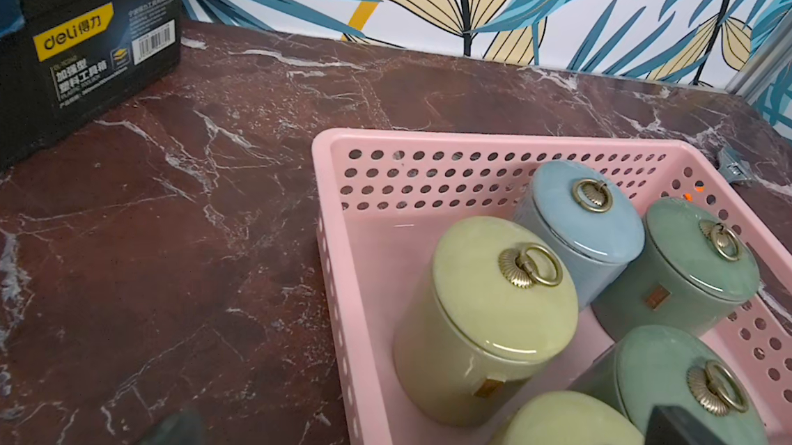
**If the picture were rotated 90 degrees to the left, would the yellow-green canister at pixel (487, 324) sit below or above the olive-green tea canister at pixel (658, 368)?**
Below

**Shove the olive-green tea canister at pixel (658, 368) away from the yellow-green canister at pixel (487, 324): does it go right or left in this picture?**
Right

